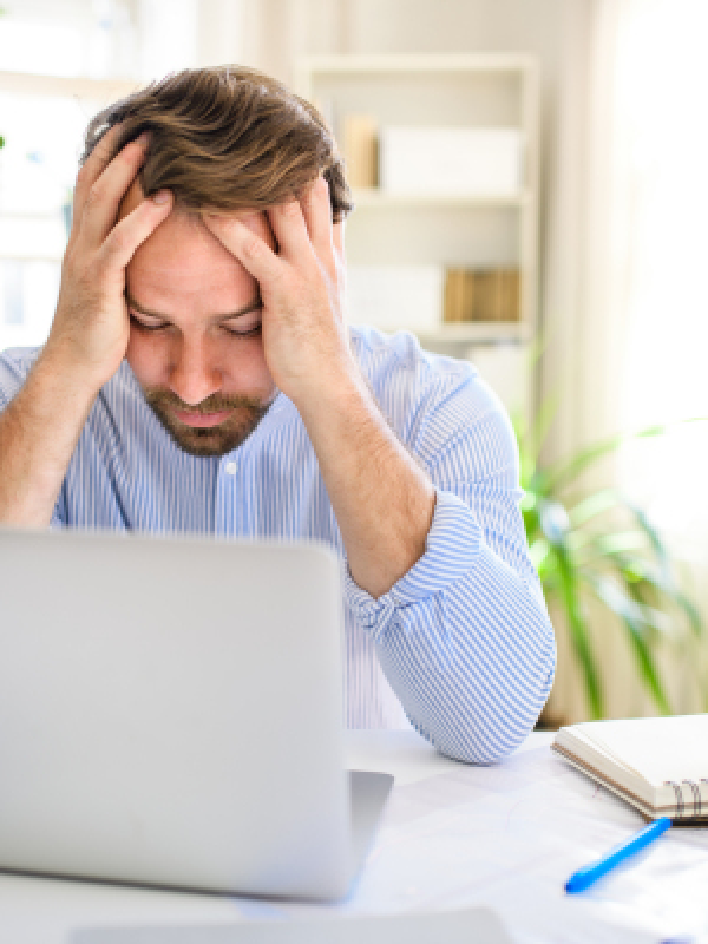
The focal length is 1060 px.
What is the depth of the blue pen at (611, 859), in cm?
66.4
